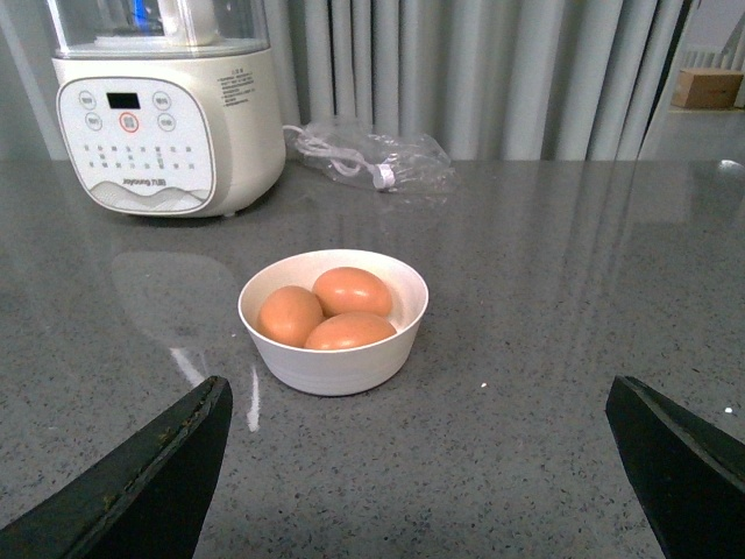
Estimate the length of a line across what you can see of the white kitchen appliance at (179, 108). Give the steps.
Physical span ≈ 21.8 cm
Endpoints: (57, 108), (278, 108)
Span in pixels = 278 - 57 = 221 px
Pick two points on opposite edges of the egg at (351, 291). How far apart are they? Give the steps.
Physical span ≈ 5.1 cm
Endpoints: (313, 291), (389, 291)
Span in pixels = 389 - 313 = 76 px
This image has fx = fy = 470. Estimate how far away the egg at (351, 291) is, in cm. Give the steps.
Depth = focal length × physical span / span in pixels = 470 × 5.1 / 76 = 31.5 cm
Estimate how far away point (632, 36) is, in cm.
63.1
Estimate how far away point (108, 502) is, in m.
0.064
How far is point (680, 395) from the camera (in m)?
0.277
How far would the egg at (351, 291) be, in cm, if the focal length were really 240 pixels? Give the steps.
Depth = focal length × physical span / span in pixels = 240 × 5.1 / 76 = 16.1 cm
